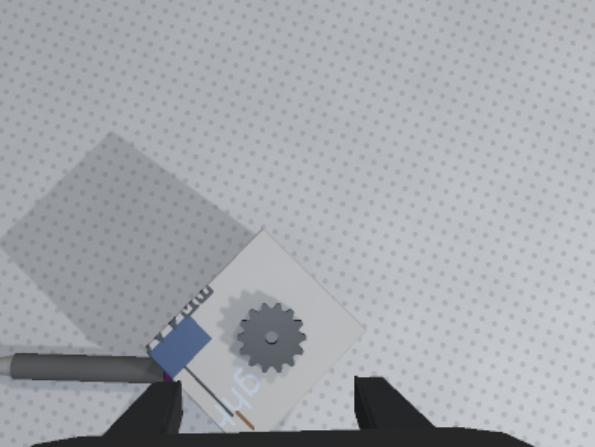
How much deeper does the marker at pixel 74,367 sit in the image than the point at 268,364?
Options: 84 millimetres | 244 millimetres | 143 millimetres | 49 millimetres
Answer: 84 millimetres
Which is closer to where the photo was taken from, the point at 344,285 or the gear at pixel 262,346?
Options: the gear at pixel 262,346 | the point at 344,285
Answer: the gear at pixel 262,346
Of the box at pixel 217,328 and the point at 117,234, which is a longer way from the camera?
Options: the box at pixel 217,328 | the point at 117,234
Answer: the point at 117,234
What's the distance to the point at 146,143 from the camera position?
Options: 254 millimetres | 395 millimetres | 164 millimetres
Answer: 395 millimetres
How much distance separates the camera from the point at 67,64?
Options: 781 millimetres | 398 millimetres
Answer: 398 millimetres
